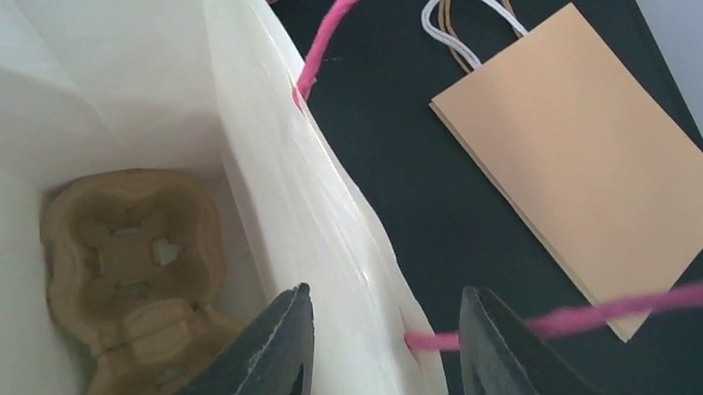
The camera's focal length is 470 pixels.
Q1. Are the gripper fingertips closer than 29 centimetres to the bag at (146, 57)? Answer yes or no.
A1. Yes

